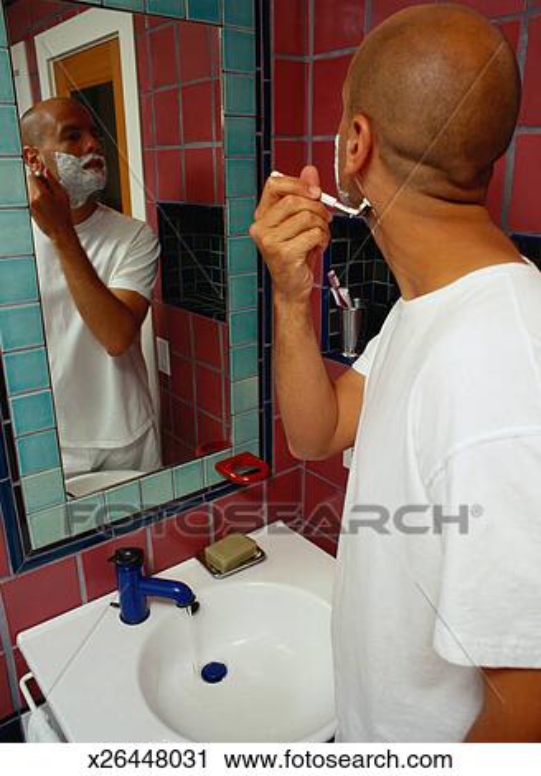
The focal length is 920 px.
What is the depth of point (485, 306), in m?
0.89
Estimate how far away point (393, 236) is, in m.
0.97
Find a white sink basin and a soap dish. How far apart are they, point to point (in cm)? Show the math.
White sink basin: at (177, 649), depth ≈ 135.1 cm
Soap dish: at (231, 570), depth ≈ 142.8 cm
Difference in the image plane ≈ 12.7 cm
Depth difference = 142.8 − 135.1 = 7.7 cm
Distance = √(difference in the image plane² + depth difference²) = √(12.7² + 7.7²) = 14.9 cm
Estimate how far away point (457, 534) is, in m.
0.86
